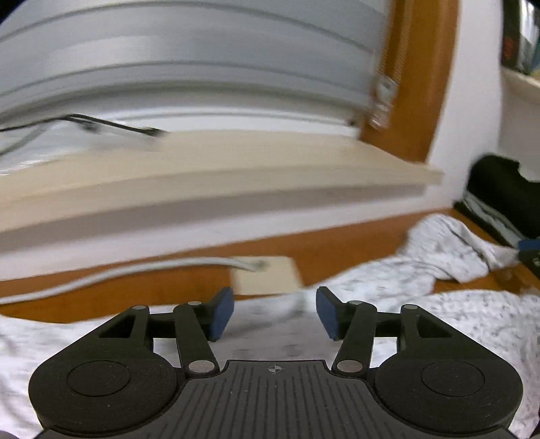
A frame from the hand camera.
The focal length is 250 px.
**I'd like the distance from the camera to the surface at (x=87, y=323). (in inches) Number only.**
6.1

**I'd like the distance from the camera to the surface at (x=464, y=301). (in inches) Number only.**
9.6

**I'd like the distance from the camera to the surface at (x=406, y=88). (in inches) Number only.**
12.1

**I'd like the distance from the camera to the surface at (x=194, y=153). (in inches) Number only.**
8.6

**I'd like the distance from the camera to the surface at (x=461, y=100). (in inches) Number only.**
14.4

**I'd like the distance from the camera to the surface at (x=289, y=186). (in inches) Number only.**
9.4

